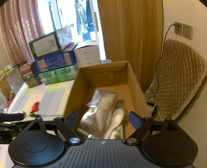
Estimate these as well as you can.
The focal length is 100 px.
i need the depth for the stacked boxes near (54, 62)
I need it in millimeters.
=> 493
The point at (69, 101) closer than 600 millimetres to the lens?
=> Yes.
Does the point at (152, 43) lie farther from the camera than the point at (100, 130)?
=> Yes.
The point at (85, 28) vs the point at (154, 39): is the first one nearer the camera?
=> No.
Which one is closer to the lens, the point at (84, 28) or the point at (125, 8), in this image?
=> point at (125, 8)
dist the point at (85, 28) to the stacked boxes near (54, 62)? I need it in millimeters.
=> 1742
